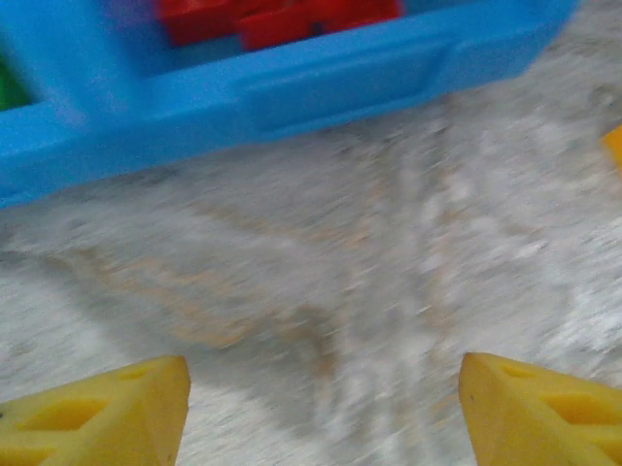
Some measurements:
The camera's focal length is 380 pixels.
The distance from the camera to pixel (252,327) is 15.7 cm.
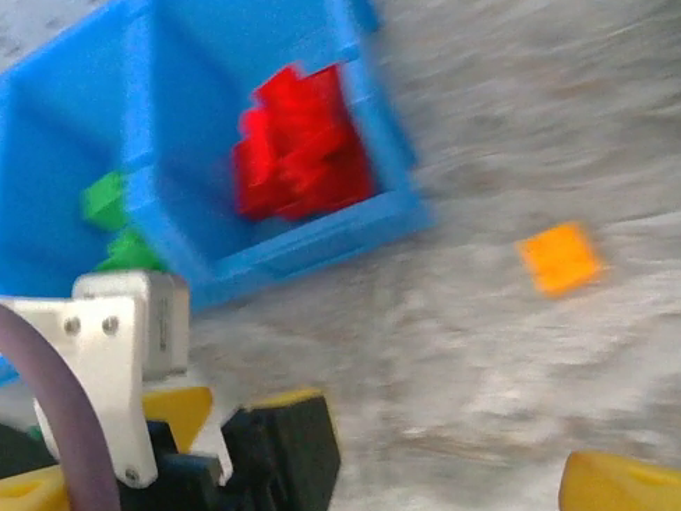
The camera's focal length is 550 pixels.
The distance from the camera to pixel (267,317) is 38.5 cm.
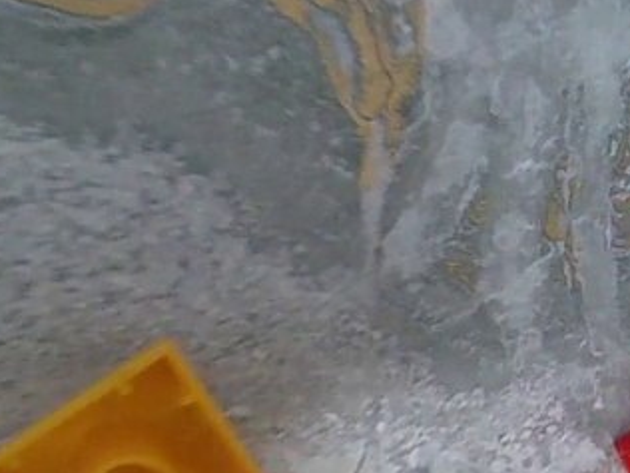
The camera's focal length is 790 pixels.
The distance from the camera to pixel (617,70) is 13.1 cm.
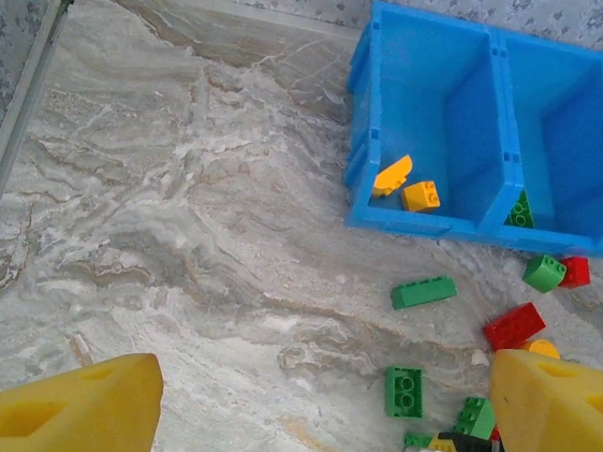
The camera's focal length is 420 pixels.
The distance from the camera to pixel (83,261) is 42.9 cm.
